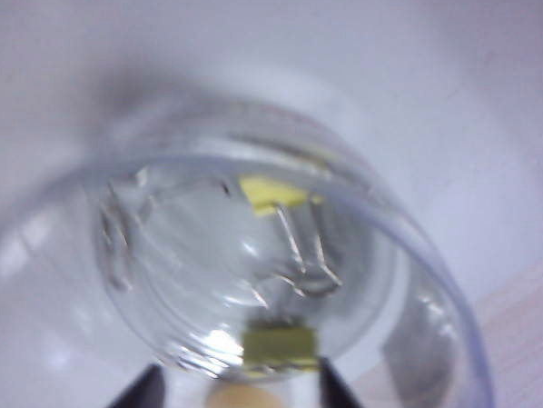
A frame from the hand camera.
Please tell me the depth of pixel (525,124) as seen from the camera.
Answer:
11.7 centimetres
Please tell me the depth of pixel (328,55) as seen from the camera.
Answer:
11.3 centimetres
Please tell me the depth of pixel (232,373) as seen from the camera.
Answer:
15.0 centimetres
